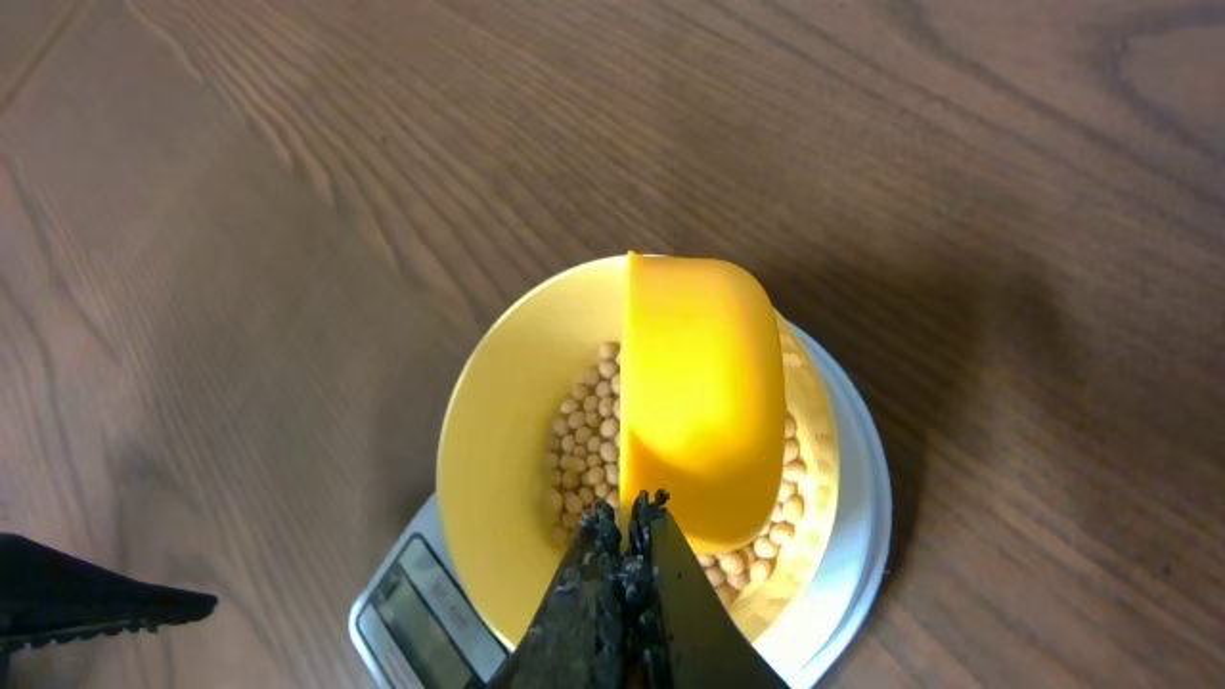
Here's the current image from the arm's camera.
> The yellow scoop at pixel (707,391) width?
roughly 3.1 centimeters
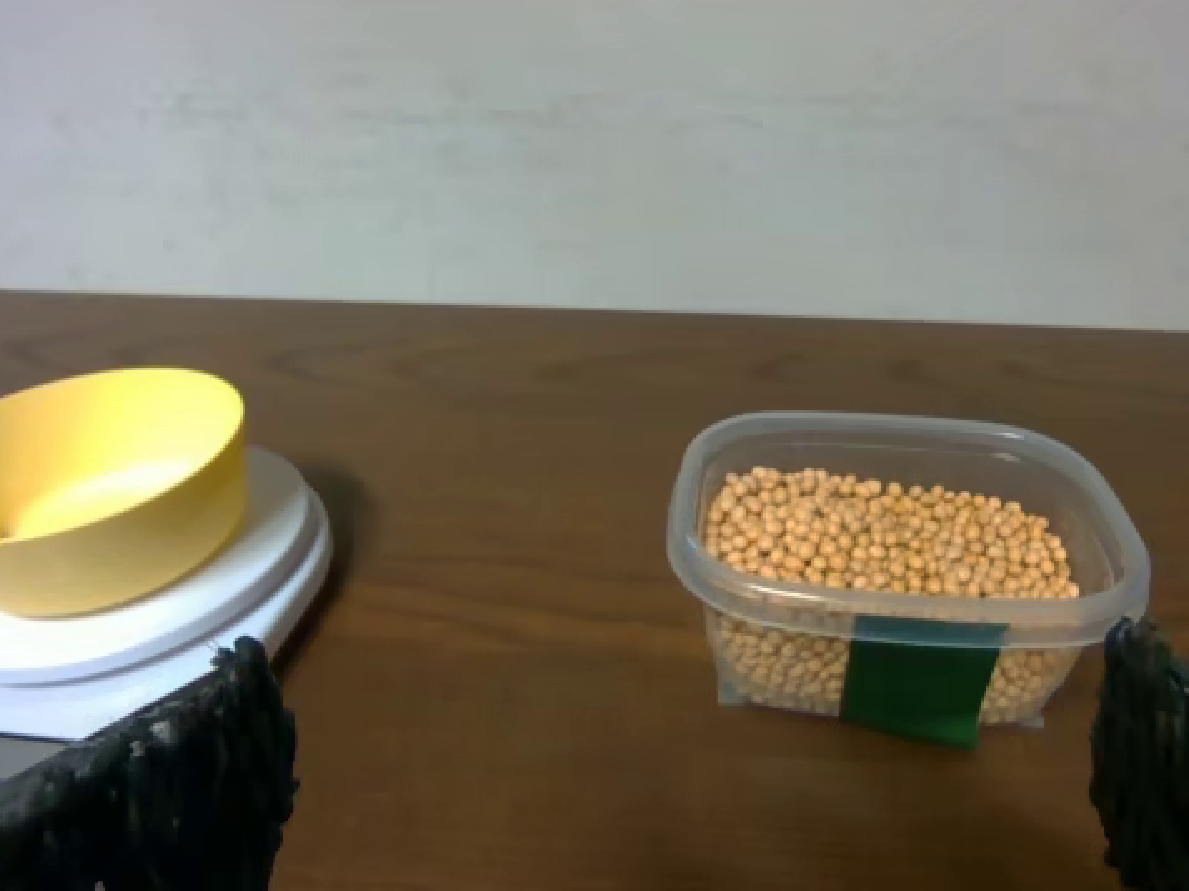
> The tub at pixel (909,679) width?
roughly 15.5 centimeters
